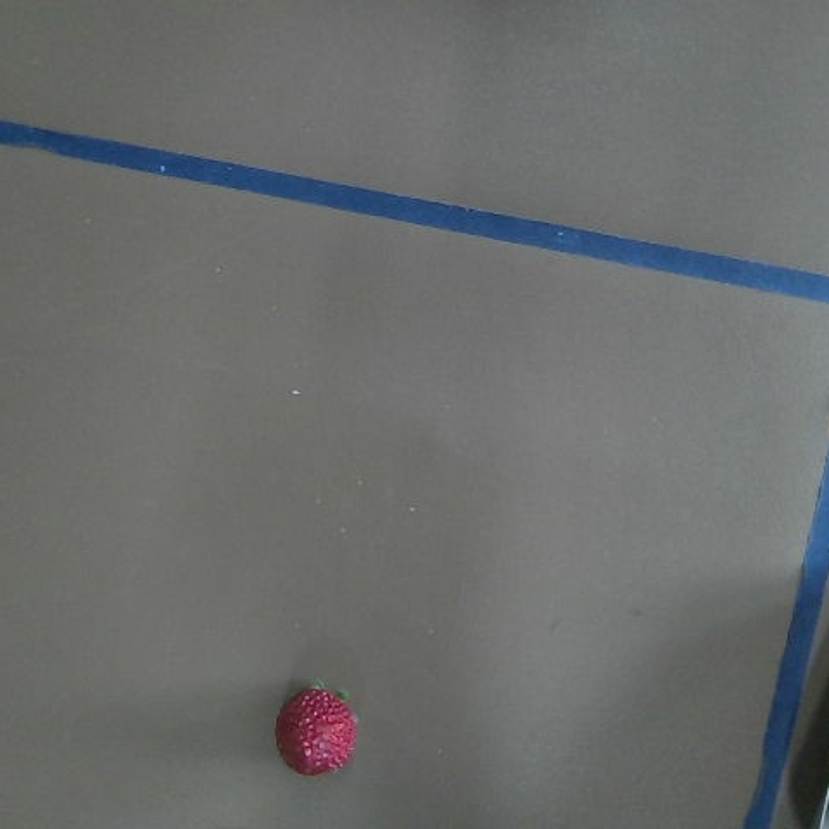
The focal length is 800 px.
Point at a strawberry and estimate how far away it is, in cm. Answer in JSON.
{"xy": [315, 726], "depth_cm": 30.1}
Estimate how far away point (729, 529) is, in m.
0.309
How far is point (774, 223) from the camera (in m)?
0.306
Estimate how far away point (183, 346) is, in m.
0.327
